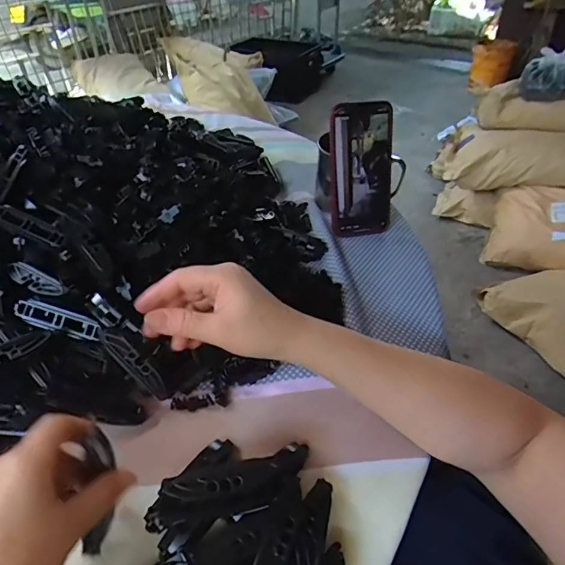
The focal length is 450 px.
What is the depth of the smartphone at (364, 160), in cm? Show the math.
Edges: (361, 102), (361, 235)
Physical size across the view: about 16.2 cm
Size in the image = 235 - 102 = 133 px
Depth = focal length * physical size / size in the image = 450 * 16.2 / 133 = 54.8 cm
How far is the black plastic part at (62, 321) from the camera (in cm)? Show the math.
Edges: (14, 305), (98, 332)
Physical size across the view: about 7.5 cm
Size in the image = sqrt((98 - 14)^2 + (332 - 305)^2) = 88 px
Depth = focal length * physical size / size in the image = 450 * 7.5 / 88 = 38.4 cm
